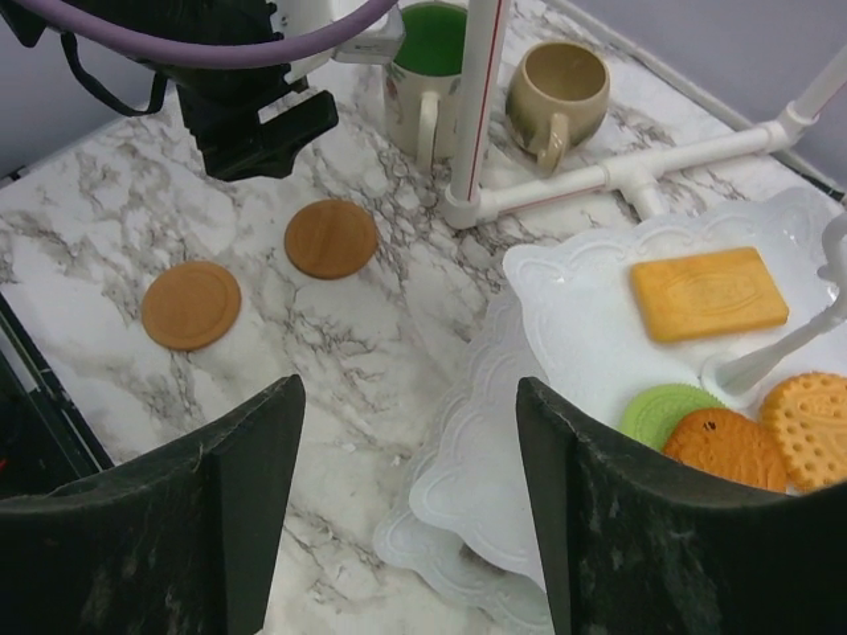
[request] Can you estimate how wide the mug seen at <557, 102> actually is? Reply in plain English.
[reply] Looks like 4.3 inches.
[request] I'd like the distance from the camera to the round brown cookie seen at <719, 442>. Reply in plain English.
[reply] 7.0 inches or so.
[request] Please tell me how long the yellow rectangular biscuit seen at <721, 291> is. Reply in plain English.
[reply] 2.2 inches.
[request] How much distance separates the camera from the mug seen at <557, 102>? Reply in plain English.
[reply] Somewhere near 18.9 inches.
